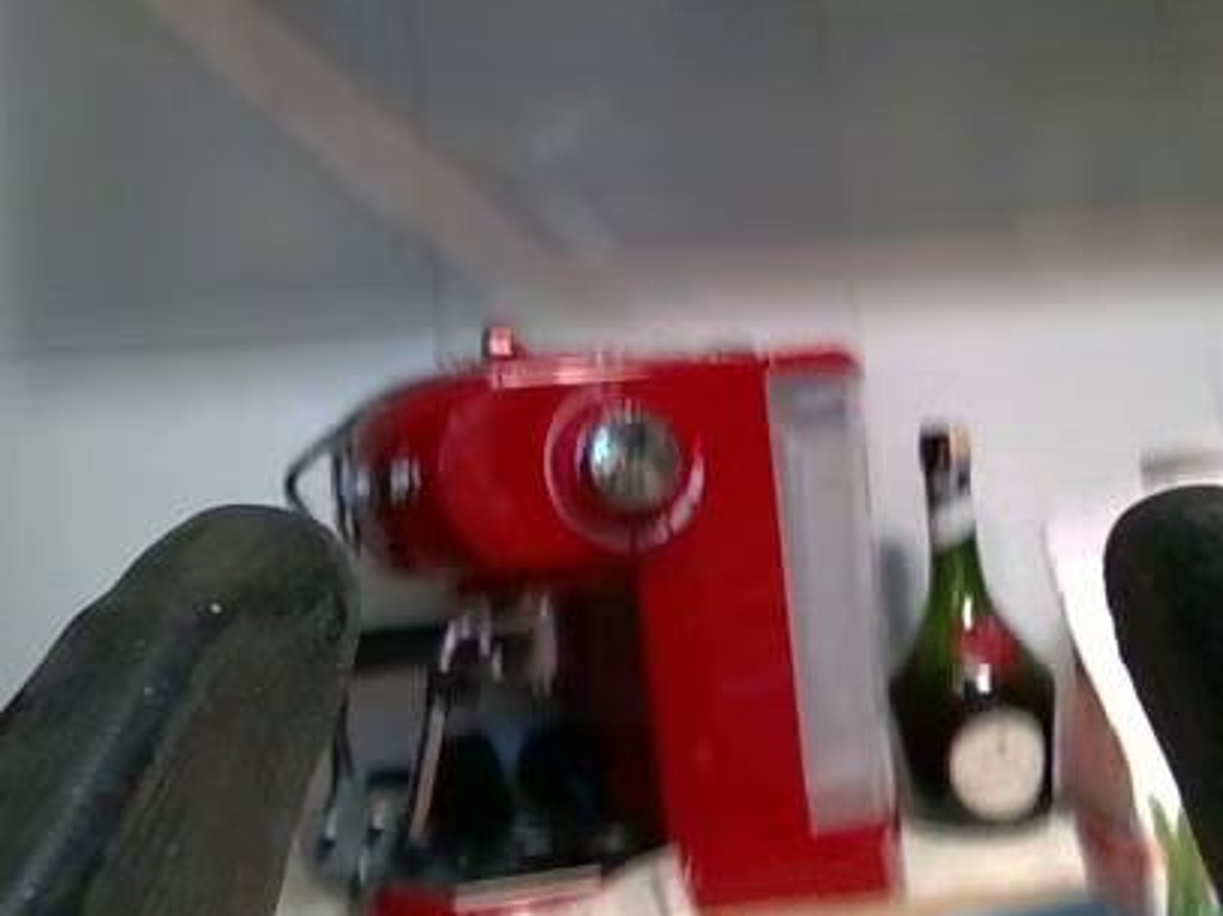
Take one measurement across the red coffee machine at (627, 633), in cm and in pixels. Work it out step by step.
True size ≈ 21.0 cm
Edge pixels: (442, 650), (873, 612)
Size in the image = √((873 - 442)² + (650 - 612)²) = 433 px
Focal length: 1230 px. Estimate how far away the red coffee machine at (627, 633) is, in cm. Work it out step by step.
Distance = focal length × true size / size in the image = 1230 × 21.0 / 433 = 59.7 cm
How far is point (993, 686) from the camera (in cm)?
72.1
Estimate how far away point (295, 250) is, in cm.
78.2
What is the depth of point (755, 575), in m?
0.582
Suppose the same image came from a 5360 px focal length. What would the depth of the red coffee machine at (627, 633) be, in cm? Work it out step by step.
Distance = focal length × true size / size in the image = 5360 × 21.0 / 433 = 260.0 cm
